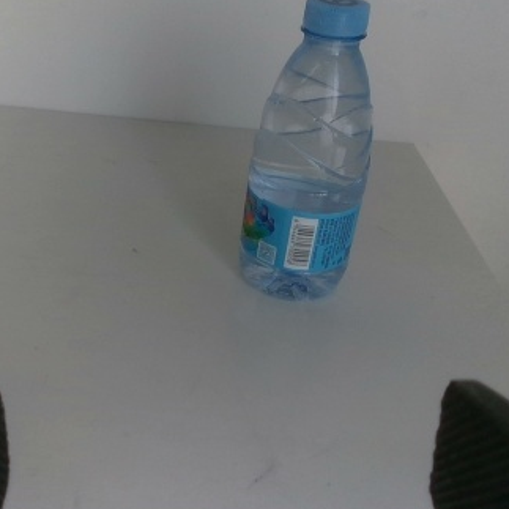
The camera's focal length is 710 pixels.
<question>How much further along its pointing direction must the tool tip go to reach the level of the bottle at (315, 133)? Tell me briefly.</question>
<answer>267 mm along the approach axis.</answer>
<question>State the lateral offset of the bottle at (315, 133) with respect to the gripper tips. Tell me briefly.</question>
<answer>It's 59 mm right.</answer>
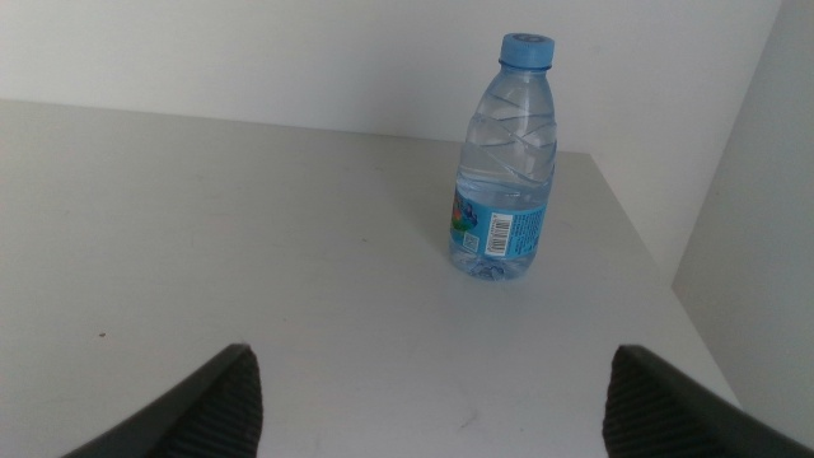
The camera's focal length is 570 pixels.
<question>How much further along its pointing direction must the tool tip go to reach the level of the bottle at (510, 145)? Tell me briefly.</question>
<answer>267 mm along the approach axis.</answer>
<question>State the lateral offset of the bottle at (510, 145) with respect to the gripper tips. Tell me briefly.</question>
<answer>It's 59 mm right.</answer>
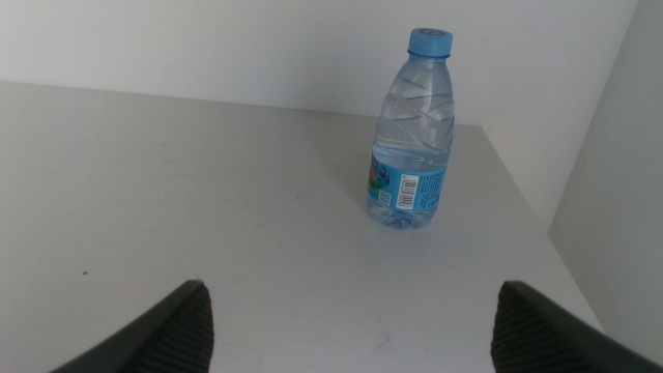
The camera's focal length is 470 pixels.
<question>How much further along its pointing direction must the tool tip go to reach the level of the blue cap at (429, 39)? Tell me briefly.</question>
<answer>261 mm along the approach axis.</answer>
<question>State the lateral offset of the blue cap at (429, 39) with respect to the gripper tips. Tell me briefly.</question>
<answer>It's 64 mm right.</answer>
